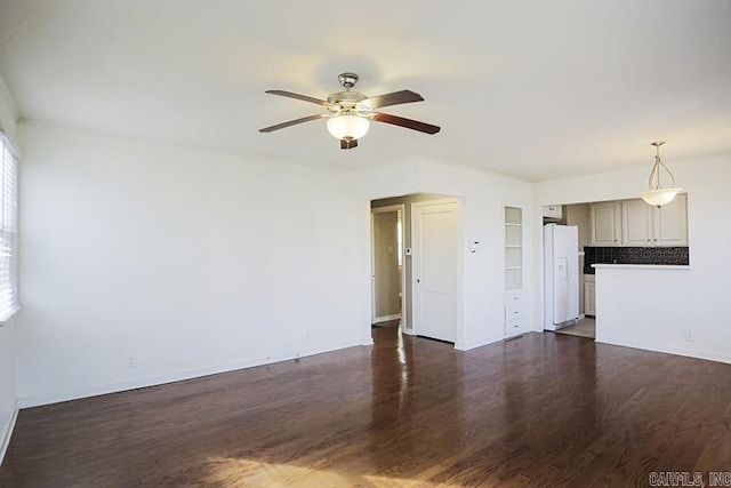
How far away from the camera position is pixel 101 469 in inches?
105

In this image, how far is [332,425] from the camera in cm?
327

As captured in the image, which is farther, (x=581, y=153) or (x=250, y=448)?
(x=581, y=153)

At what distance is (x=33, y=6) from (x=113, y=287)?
2.77 meters

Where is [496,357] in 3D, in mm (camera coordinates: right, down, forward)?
(1647, 1424, 5242)

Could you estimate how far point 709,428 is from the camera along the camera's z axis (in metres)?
3.15

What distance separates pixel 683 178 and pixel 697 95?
2.78m

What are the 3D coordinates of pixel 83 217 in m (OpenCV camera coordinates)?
(-2.62, -0.24, 3.87)

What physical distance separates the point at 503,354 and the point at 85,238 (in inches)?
191

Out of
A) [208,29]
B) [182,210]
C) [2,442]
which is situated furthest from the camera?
[182,210]

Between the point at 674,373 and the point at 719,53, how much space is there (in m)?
3.59

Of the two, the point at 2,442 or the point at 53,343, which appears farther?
the point at 53,343

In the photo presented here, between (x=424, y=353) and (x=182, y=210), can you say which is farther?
(x=424, y=353)

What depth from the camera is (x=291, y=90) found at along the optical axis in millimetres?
2822

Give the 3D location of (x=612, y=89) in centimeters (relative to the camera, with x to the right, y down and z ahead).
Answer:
(168, -105, 283)

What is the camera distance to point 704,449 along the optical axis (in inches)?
111

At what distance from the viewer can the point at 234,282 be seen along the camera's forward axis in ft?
15.7

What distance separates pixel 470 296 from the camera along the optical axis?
18.6 ft

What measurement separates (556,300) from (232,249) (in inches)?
203

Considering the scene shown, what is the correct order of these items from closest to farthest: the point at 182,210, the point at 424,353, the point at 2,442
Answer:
the point at 2,442 → the point at 182,210 → the point at 424,353

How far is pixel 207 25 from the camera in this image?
204 cm

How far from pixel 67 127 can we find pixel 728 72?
5.08 metres

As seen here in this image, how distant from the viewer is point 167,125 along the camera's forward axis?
363 cm
